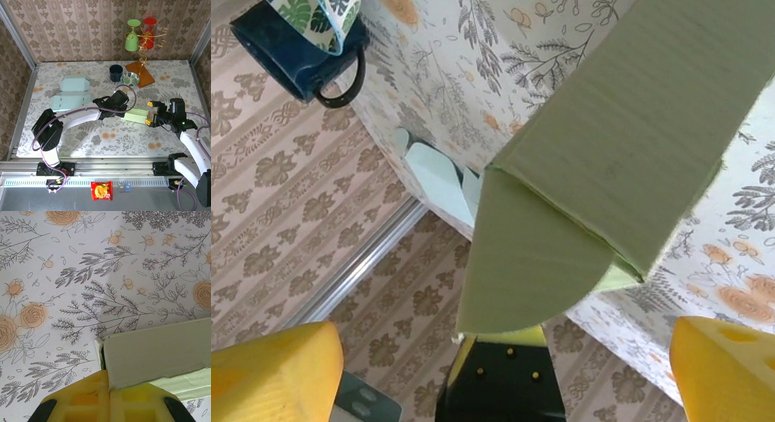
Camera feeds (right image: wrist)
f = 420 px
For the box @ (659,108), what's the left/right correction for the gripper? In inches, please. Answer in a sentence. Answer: The TCP must translate sideways to align with the box @ (659,108), by 1.5 inches to the right.
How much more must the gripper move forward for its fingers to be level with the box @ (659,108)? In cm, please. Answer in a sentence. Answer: Counting only the direction the gripper points, the box @ (659,108) is ahead of the jaw tips by 3.0 centimetres.
